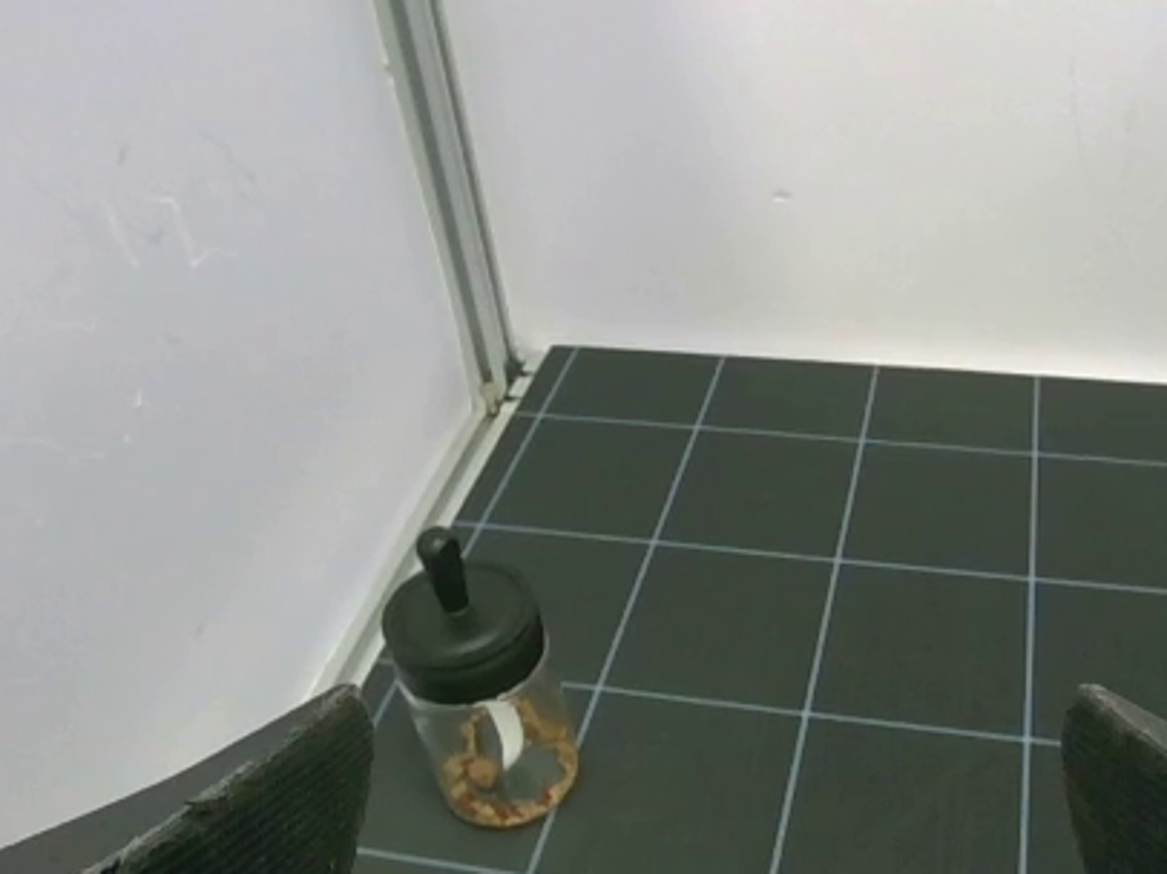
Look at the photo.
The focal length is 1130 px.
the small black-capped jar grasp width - 60 millimeters
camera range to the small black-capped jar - 451 millimeters
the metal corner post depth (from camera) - 687 millimeters
